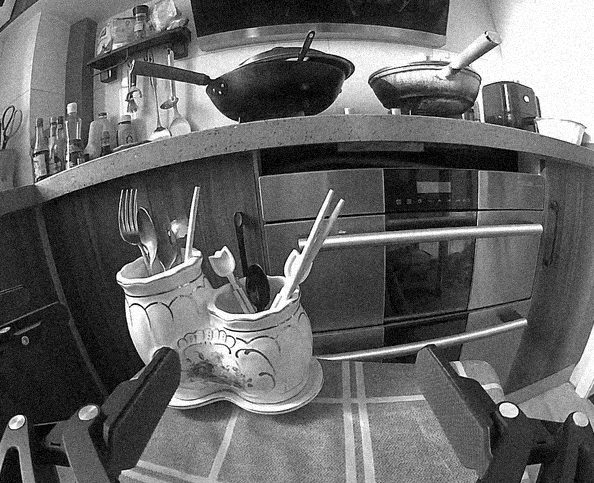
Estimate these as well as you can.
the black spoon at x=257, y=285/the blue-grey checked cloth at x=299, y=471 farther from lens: The black spoon
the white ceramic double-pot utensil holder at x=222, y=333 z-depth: 0.222 m
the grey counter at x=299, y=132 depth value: 0.410 m
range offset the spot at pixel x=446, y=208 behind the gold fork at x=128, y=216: 0.197 m
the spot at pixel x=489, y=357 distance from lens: 0.552 m
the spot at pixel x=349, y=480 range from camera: 0.169 m
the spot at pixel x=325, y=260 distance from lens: 0.491 m
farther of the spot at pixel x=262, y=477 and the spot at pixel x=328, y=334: The spot at pixel x=328, y=334
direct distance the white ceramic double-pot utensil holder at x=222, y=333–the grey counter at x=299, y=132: 0.305 m
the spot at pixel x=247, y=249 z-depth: 0.479 m
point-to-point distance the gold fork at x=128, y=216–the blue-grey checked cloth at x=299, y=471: 0.296 m
